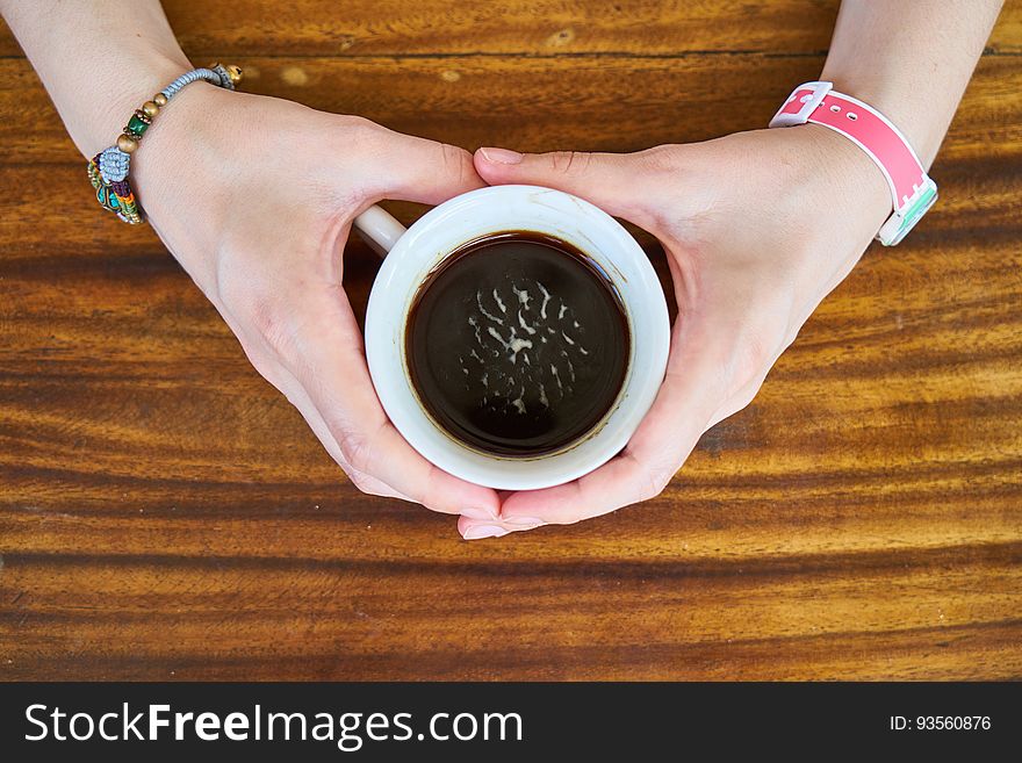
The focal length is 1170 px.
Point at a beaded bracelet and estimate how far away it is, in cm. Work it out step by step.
Location: (131, 137)
Edge pixels: (96, 200), (210, 64)
Apparent size = √((210 − 96)² + (200 − 64)²) = 177 px
Actual size ≈ 5.7 cm
Distance = focal length × actual size ÷ apparent size = 1170 × 5.7 ÷ 177 = 37.7 cm
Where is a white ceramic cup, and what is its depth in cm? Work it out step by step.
Location: (475, 225)
Edge pixels: (359, 216), (642, 416)
Apparent size = √((642 − 359)² + (416 − 216)²) = 347 px
Actual size ≈ 10.1 cm
Distance = focal length × actual size ÷ apparent size = 1170 × 10.1 ÷ 347 = 34.1 cm
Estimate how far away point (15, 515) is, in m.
0.41
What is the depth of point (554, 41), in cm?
41.4
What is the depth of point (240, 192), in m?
0.36
